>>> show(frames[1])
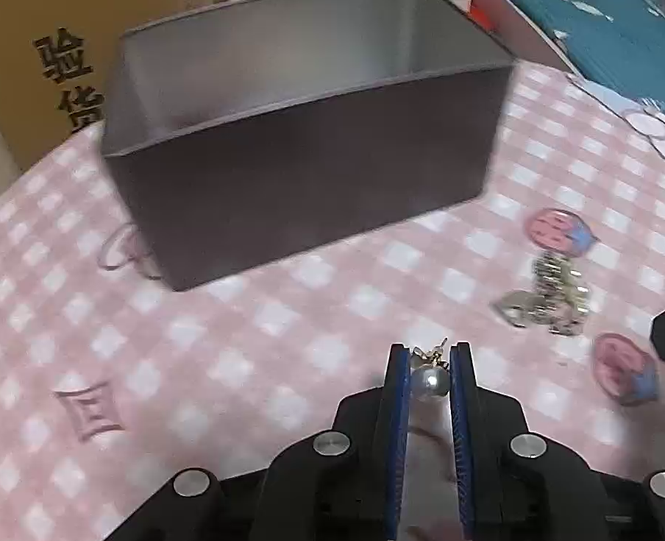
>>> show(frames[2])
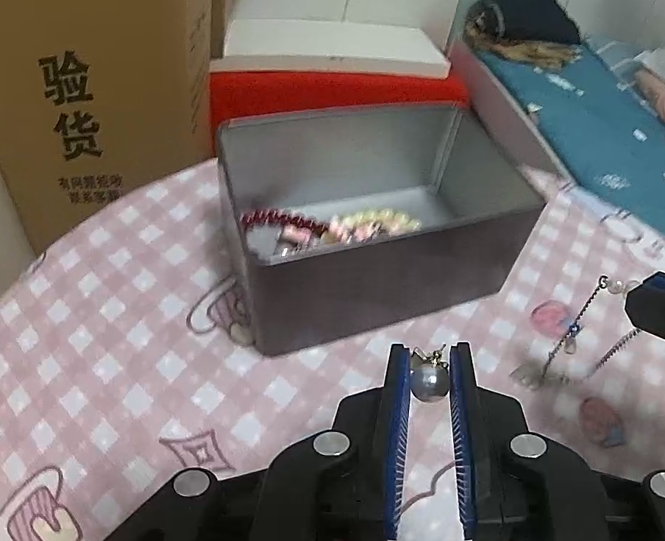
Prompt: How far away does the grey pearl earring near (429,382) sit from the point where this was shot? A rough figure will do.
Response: approximately 12 cm

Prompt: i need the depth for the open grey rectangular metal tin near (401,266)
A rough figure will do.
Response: approximately 19 cm

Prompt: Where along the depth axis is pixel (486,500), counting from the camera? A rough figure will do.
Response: approximately 7 cm

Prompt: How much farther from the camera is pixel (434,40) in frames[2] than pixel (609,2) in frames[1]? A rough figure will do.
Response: 41 cm

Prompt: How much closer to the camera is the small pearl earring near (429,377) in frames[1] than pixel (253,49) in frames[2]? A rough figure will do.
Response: 100 cm

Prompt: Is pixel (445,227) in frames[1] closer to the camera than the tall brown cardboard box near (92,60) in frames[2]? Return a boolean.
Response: true

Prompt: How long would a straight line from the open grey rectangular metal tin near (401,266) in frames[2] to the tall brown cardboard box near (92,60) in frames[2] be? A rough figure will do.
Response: approximately 73 cm

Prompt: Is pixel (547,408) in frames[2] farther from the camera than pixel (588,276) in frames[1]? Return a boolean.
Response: true

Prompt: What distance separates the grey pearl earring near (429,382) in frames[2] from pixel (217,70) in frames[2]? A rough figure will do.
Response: approximately 117 cm

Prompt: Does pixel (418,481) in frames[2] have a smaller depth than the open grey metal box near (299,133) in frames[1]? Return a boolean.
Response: false

